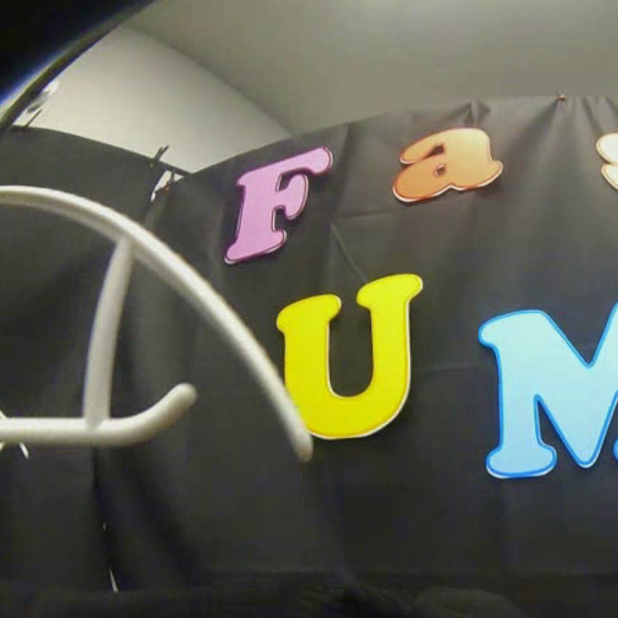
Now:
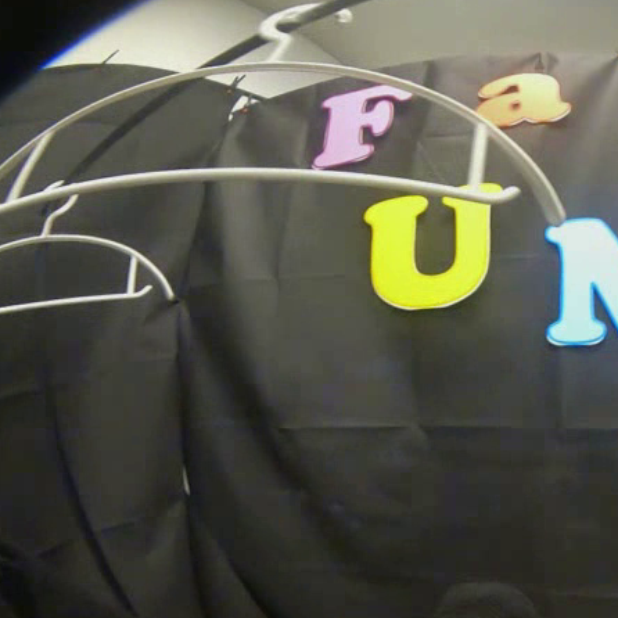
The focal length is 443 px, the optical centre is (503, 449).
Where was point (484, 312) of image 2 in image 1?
[413, 439]
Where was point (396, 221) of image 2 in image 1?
[309, 327]
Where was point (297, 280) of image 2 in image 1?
[210, 400]
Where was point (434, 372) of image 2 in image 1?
[358, 513]
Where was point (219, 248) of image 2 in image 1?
[132, 361]
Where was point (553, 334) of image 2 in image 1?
[494, 465]
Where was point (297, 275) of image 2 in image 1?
[210, 394]
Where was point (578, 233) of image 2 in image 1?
[516, 331]
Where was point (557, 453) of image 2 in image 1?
[510, 604]
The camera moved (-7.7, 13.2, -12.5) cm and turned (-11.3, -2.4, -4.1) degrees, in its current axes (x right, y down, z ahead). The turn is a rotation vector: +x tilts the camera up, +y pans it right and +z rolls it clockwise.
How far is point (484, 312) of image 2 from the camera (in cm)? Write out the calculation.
Match in image 1: (413, 439)
Lens distortion: too large to triangulate
Depth ≈ 79.6 cm
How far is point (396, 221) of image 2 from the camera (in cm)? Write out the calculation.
Match in image 1: (309, 327)
Lens distortion: too large to triangulate
Depth ≈ 80.0 cm
